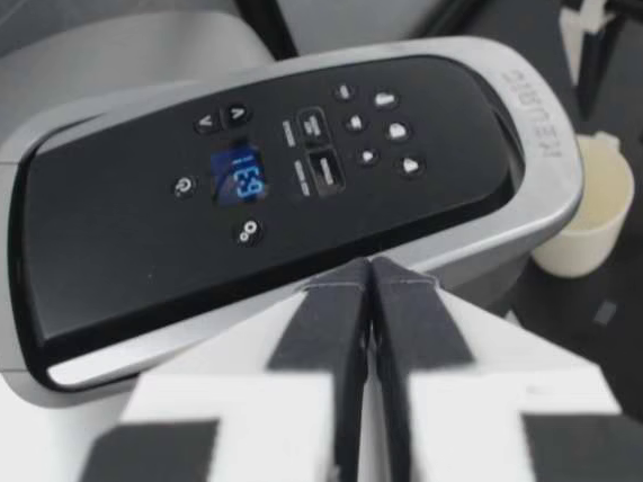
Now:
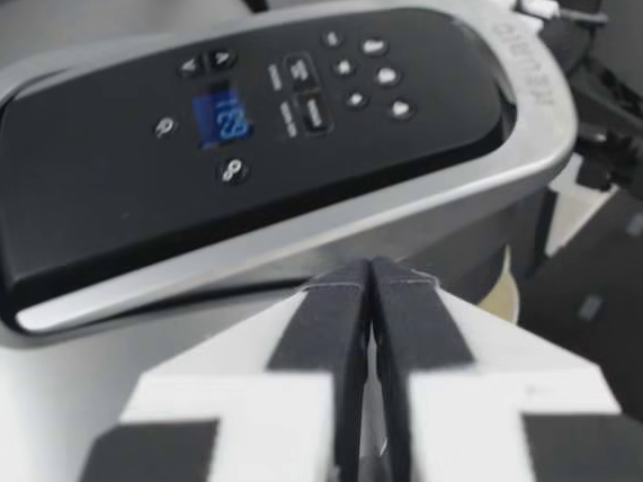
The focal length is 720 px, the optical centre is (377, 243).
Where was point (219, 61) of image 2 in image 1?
[234, 116]
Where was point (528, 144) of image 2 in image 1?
[536, 199]
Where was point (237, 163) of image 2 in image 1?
[252, 224]
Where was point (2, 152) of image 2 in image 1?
[31, 209]
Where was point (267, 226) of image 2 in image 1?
[282, 285]
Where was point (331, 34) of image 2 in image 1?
[343, 87]
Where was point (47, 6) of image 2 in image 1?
[69, 50]
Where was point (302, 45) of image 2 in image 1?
[315, 99]
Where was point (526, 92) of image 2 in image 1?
[534, 145]
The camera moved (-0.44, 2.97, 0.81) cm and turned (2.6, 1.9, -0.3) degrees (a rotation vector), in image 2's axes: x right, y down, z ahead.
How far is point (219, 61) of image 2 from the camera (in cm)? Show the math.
In image 1: (234, 116)
Lens distortion: small
Corrected for the turn = (234, 116) rotated by (-2.6, -1.9, 0.3) degrees = (211, 148)
Disparity in y = 148 − 61 = 87 px
Pixels from centre = 148 − 243 = -95 px
Depth = (focal length × move down − pixels from centre × move ahead) ÷ disparity = (720 × 2.97 − (-95) × 0.81) ÷ 87 = (2138.4 − (-76.95)) ÷ 87 = 2215.35 ÷ 87 = 25.5 cm
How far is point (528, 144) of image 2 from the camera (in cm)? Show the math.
In image 1: (536, 199)
Lens distortion: small
Corrected for the turn = (536, 199) rotated by (-2.6, -1.9, 0.3) degrees = (511, 233)
Disparity in y = 233 − 144 = 89 px
Pixels from centre = 233 − 243 = -10 px
Depth = (focal length × move down − pixels from centre × move ahead) ÷ disparity = (720 × 2.97 − (-10) × 0.81) ÷ 89 = (2138.4 − (-8.1)) ÷ 89 = 2146.5 ÷ 89 = 24.1 cm
